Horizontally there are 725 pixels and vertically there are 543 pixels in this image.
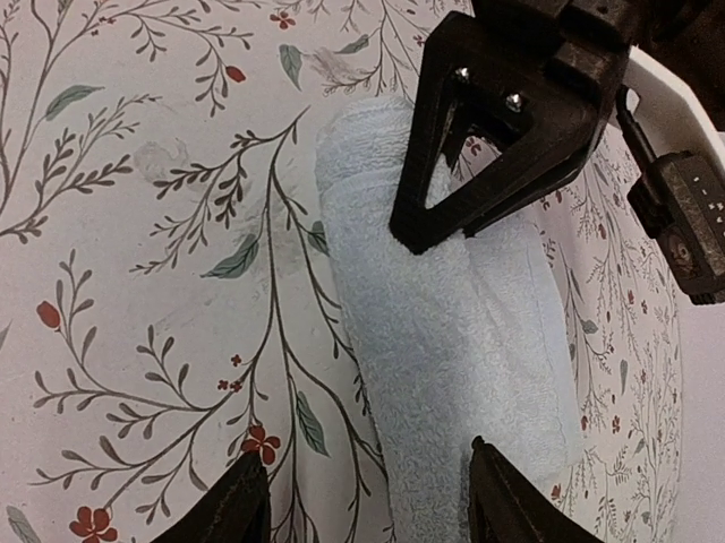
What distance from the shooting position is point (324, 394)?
0.149 m

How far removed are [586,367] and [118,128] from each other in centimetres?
31.6

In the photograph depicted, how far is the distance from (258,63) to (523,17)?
0.127m

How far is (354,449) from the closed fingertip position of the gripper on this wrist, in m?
0.060

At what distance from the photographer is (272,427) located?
5.32 inches

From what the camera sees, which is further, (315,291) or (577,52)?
(315,291)

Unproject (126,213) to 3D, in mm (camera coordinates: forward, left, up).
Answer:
(126, 90, 21)

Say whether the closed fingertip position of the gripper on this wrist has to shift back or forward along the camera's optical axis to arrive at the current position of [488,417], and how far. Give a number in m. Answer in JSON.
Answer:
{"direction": "forward", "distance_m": 0.027}

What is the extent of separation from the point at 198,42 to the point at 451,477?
217 millimetres

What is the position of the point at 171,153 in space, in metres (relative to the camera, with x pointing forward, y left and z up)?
(0.139, 0.079, 0.047)

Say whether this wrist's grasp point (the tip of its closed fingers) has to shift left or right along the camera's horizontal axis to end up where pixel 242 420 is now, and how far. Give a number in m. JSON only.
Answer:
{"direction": "left", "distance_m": 0.046}

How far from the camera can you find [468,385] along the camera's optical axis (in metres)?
0.123

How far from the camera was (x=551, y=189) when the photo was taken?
14.0cm

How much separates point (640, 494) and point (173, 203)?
447 mm

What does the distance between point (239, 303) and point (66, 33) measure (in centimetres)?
15.8

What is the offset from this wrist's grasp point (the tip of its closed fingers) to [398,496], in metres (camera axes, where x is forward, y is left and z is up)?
(0.036, -0.012, -0.035)

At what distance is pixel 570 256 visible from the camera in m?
0.264

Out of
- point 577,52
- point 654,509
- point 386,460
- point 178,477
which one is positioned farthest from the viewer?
point 654,509

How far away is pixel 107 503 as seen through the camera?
97 millimetres

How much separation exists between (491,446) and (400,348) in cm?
5.5

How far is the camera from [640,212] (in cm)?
12.3

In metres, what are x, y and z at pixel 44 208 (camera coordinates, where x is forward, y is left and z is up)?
(0.109, 0.120, 0.022)

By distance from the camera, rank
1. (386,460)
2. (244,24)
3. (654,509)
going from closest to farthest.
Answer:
(386,460) < (244,24) < (654,509)

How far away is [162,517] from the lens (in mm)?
105

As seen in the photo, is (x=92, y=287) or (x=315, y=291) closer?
(x=92, y=287)

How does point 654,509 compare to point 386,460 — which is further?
point 654,509

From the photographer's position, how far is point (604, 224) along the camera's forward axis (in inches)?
12.31
